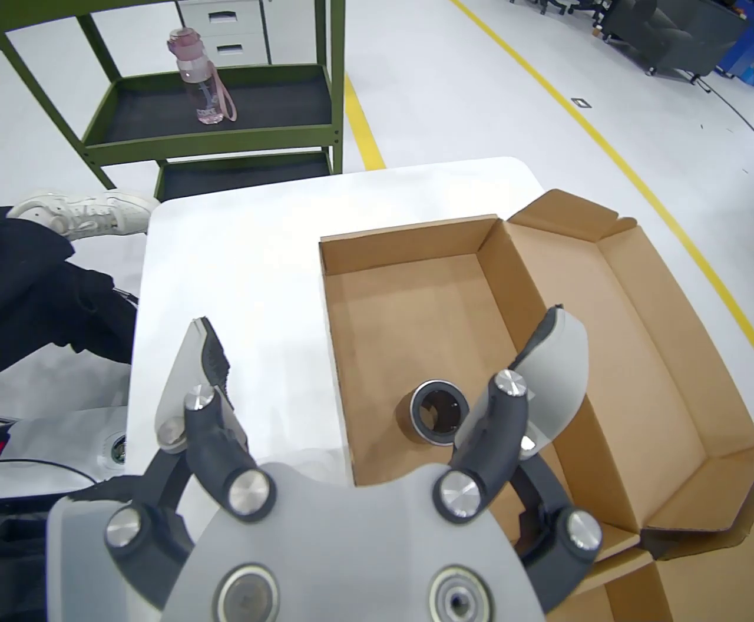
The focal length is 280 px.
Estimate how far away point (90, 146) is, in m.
0.622
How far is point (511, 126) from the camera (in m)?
1.496
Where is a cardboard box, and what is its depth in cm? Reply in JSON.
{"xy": [655, 450], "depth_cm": 23.4}
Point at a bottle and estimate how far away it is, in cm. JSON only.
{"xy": [205, 89], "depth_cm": 68.8}
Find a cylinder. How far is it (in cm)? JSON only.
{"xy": [430, 413], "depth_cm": 26.6}
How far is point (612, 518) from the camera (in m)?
0.212
